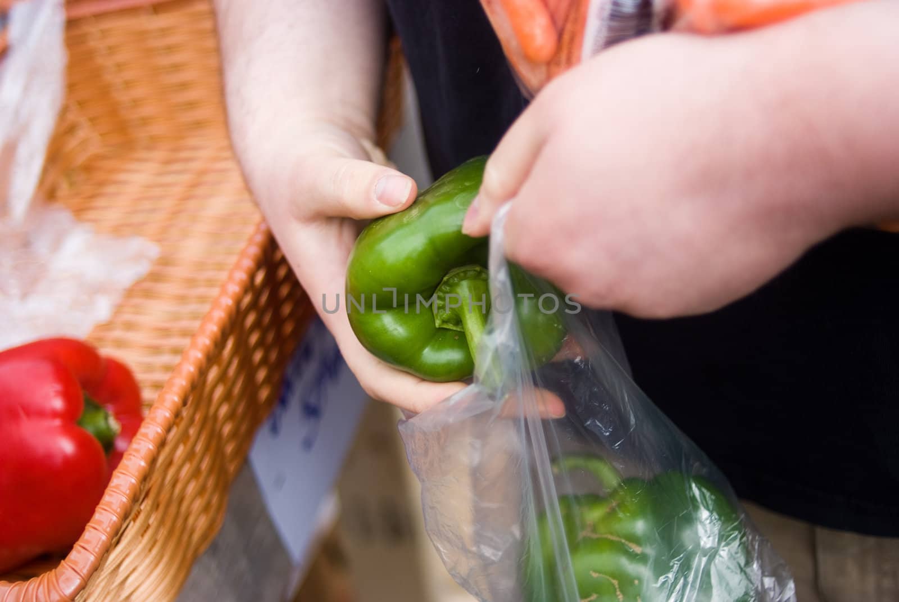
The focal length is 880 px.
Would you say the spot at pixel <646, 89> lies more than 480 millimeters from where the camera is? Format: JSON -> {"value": false}
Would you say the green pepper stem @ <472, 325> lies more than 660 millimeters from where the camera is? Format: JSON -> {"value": false}
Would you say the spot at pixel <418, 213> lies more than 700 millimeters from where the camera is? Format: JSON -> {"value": false}
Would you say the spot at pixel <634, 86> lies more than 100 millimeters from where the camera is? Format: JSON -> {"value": true}
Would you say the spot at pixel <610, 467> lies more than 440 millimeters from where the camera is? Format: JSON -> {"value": false}
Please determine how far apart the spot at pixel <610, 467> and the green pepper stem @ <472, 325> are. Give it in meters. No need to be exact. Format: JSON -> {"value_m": 0.08}
